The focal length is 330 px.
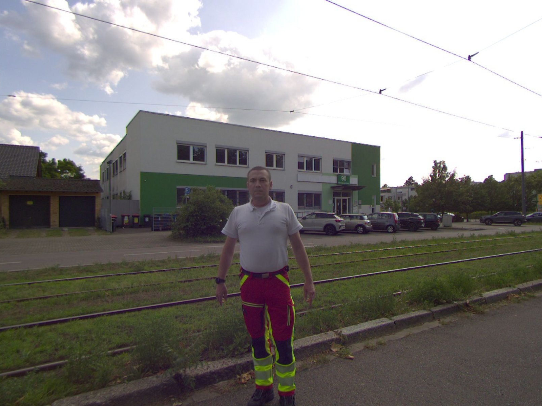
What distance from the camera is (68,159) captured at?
137ft

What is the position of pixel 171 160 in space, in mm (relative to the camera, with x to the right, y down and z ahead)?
(-8561, -3496, 28527)

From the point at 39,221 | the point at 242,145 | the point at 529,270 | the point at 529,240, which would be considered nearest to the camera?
the point at 529,270

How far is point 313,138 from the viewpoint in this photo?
3712 cm

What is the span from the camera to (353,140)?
40.4 meters

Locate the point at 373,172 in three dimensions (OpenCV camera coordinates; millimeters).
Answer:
(13071, -3772, 42572)

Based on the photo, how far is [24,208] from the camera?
76.0 ft

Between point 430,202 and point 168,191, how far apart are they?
34.9m

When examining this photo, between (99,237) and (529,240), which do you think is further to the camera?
(99,237)

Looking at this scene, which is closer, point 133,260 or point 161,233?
point 133,260

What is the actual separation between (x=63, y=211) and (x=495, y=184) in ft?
186

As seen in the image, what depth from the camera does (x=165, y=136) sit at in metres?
28.2

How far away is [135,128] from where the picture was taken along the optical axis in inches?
1099

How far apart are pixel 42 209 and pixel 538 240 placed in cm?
2943

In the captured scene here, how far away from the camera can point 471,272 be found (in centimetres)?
677

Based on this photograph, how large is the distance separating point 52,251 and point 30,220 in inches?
536

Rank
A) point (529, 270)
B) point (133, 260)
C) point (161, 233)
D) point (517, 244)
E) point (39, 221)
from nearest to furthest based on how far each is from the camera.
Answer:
point (529, 270)
point (133, 260)
point (517, 244)
point (161, 233)
point (39, 221)

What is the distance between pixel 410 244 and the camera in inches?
509

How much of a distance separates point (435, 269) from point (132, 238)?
1490cm

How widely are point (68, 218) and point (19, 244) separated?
10.6 m

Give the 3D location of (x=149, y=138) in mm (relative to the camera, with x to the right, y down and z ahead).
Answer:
(-10060, -5113, 27533)

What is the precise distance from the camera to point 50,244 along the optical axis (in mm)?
14874

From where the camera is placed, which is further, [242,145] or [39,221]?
[242,145]
